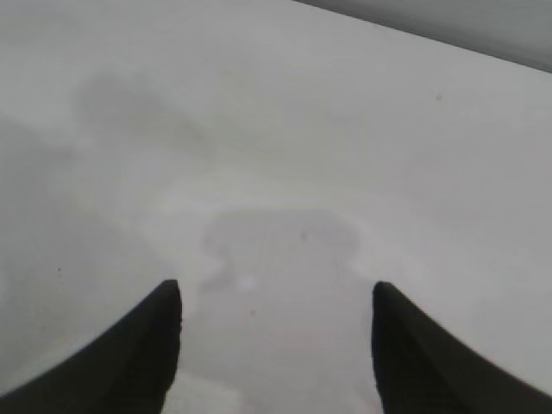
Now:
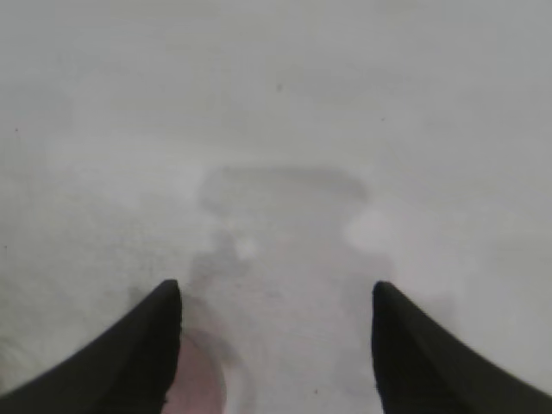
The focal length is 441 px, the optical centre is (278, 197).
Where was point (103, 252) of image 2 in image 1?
hidden
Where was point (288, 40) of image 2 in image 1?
[311, 195]
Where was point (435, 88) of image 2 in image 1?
[445, 246]
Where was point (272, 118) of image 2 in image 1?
[295, 267]
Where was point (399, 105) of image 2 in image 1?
[412, 260]
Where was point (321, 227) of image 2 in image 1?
[339, 375]
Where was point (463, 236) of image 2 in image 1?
hidden
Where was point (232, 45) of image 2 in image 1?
[261, 197]
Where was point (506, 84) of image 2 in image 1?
[509, 246]
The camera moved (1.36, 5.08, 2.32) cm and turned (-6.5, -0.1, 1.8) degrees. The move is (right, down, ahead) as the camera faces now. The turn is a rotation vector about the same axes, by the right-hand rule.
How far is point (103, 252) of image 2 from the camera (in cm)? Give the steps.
Match in image 1: hidden, so can't triangulate
Depth by eye ≈ 22.6 cm
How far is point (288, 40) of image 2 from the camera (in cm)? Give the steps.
Match in image 1: (311, 195)
Lens distortion: small
With the camera's turn undone = (311, 195) rotated by (6.5, 0.1, -1.8) degrees = (311, 144)
Parallax in y = 144 - 40 = 104 px
Pixels from centre = 144 - 197 = -53 px
Depth = (focal length * move down - pixels from centre * move ahead) / parallax = (441 * 5.08 - (-53) * 2.32) / 104 = (2240.28 - (-122.96)) / 104 = 2363.24 / 104 = 22.7 cm
